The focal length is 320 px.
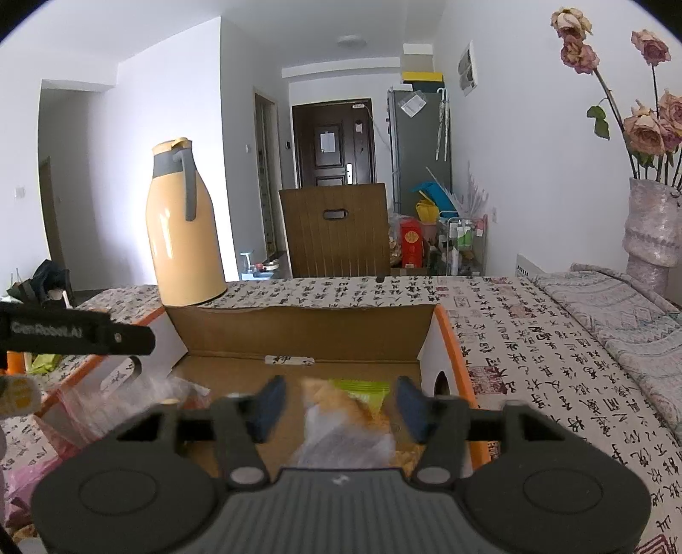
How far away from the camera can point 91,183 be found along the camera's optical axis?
8.326ft

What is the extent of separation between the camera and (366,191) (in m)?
1.123

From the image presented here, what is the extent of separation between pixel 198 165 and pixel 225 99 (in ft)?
2.183

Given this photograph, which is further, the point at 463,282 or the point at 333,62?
the point at 333,62

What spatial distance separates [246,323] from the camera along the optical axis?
343 mm

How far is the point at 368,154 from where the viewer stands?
4.258m

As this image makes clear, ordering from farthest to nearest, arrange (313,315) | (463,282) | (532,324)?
(463,282) > (532,324) > (313,315)

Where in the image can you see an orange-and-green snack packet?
(354, 401)

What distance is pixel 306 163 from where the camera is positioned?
14.365ft

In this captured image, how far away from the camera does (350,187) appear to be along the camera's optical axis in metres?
1.122

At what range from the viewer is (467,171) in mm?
2123

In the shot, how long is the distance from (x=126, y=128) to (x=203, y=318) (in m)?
3.343

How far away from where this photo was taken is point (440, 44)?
7.203 ft

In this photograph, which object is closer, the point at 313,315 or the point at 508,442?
the point at 508,442

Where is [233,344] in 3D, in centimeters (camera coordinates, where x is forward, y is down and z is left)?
(35.7, 4.2, 12.8)

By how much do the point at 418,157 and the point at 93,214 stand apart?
3565 millimetres

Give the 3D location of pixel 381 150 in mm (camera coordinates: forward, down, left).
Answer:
(4192, -2288, -565)

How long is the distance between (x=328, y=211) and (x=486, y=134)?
1254 mm
